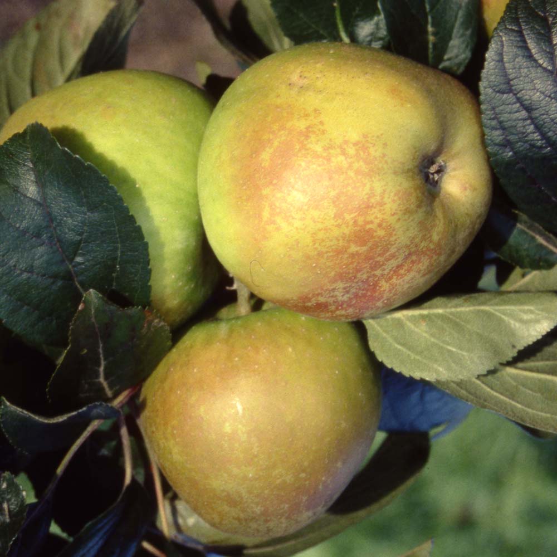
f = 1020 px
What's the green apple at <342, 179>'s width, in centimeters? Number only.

7.2

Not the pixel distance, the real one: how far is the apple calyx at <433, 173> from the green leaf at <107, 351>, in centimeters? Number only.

9.7

